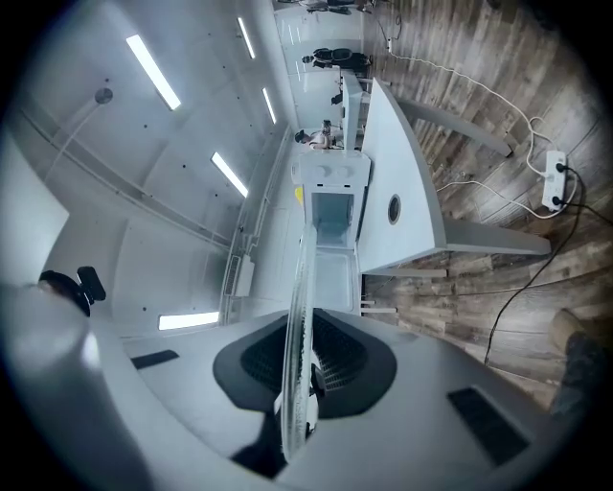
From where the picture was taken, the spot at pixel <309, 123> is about 3.88 m away.
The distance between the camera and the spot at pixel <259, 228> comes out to 3.79 m.
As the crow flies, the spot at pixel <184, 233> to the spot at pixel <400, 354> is 3.19 m.
